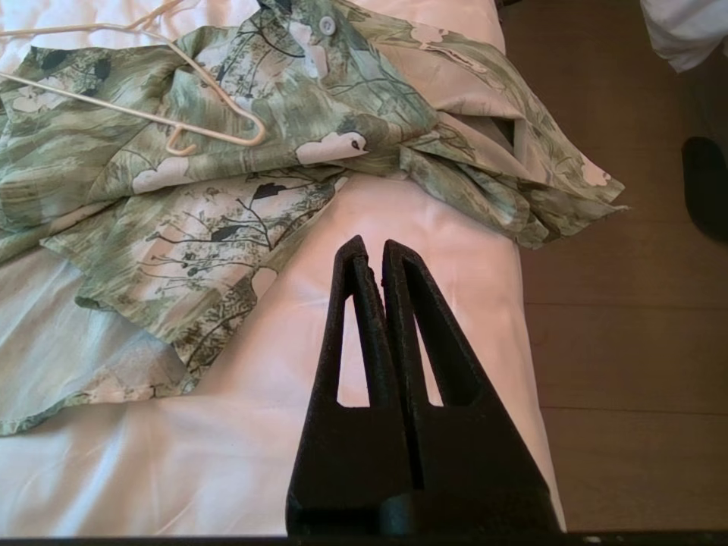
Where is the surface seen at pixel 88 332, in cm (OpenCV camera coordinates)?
(-17.3, 3.7, 29.8)

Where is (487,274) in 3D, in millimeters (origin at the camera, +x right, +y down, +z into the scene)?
(86, 1, 344)

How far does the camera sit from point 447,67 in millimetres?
380

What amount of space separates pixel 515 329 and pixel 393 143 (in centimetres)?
15.6

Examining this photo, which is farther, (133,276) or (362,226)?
(362,226)

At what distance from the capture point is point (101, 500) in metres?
0.254

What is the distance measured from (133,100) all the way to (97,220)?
0.109 metres

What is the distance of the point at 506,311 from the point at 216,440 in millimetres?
201

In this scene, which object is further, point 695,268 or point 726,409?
point 695,268

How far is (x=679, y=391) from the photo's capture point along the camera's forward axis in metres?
0.891

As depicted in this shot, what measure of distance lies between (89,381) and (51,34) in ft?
1.268

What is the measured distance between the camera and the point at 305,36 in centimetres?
36.8

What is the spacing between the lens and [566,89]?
4.218 ft

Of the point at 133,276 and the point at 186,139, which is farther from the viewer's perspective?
the point at 186,139

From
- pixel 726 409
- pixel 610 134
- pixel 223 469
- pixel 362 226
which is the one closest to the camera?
pixel 223 469

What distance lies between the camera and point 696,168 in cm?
113.5

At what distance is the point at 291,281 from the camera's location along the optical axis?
0.328 meters

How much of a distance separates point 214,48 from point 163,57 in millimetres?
47

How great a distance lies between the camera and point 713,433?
2.798 ft

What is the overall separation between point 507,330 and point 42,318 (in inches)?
11.74

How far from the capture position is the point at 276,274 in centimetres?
32.5

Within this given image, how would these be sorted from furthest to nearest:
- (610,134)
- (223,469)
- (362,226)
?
1. (610,134)
2. (362,226)
3. (223,469)

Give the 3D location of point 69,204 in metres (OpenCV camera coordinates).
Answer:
(-0.208, -0.048, 0.333)
